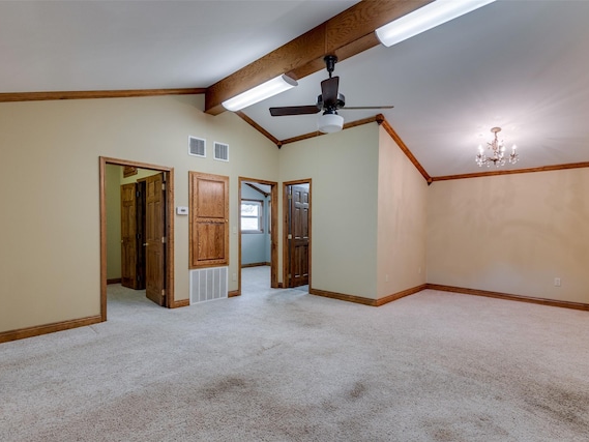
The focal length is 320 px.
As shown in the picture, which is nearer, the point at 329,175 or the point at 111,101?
the point at 111,101

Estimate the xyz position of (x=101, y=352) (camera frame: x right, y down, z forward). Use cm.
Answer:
(-191, 130, 316)

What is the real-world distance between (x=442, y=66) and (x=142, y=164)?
13.2 feet

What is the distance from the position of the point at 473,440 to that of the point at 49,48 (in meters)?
4.25

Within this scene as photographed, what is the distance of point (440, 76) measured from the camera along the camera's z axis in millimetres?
3735

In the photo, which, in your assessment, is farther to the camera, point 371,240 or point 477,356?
point 371,240

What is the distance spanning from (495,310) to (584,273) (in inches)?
61.2

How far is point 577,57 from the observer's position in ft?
10.3

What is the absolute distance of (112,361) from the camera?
295 cm

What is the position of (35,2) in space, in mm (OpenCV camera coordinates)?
(-1656, -1399, 2038)

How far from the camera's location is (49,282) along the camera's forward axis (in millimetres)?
3679

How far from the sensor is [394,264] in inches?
214

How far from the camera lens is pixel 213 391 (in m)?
2.44

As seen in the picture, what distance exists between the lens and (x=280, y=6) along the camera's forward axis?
2.72 m

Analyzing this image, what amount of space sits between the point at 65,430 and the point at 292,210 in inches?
190

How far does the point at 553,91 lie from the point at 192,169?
4.84m

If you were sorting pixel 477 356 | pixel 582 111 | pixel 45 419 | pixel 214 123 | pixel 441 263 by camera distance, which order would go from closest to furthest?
pixel 45 419 → pixel 477 356 → pixel 582 111 → pixel 214 123 → pixel 441 263

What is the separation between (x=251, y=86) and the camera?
3993 mm

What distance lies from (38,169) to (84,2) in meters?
2.22

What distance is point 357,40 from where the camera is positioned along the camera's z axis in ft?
9.58

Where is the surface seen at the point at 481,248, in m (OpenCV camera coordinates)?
(3.52, 0.52, 5.96)

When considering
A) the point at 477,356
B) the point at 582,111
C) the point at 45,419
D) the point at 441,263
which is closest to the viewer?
the point at 45,419
